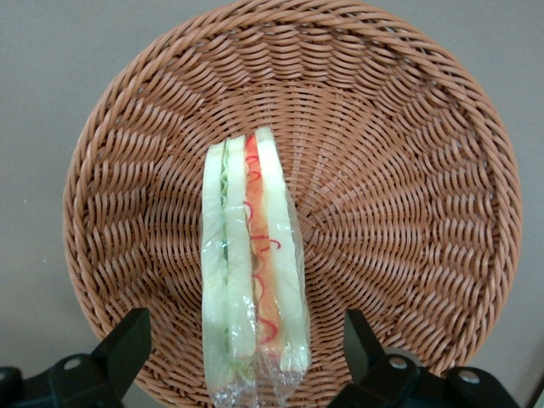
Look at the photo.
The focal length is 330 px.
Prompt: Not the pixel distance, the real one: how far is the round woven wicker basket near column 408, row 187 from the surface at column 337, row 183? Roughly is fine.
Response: 54 millimetres

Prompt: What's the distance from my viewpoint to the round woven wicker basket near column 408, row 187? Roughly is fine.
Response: 247 millimetres

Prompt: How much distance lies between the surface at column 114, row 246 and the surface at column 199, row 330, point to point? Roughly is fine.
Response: 93 millimetres

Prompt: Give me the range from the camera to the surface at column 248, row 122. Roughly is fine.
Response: 237 millimetres

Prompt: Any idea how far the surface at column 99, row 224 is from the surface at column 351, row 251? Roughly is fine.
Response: 181 millimetres

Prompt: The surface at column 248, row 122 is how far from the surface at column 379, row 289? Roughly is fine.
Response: 162 millimetres

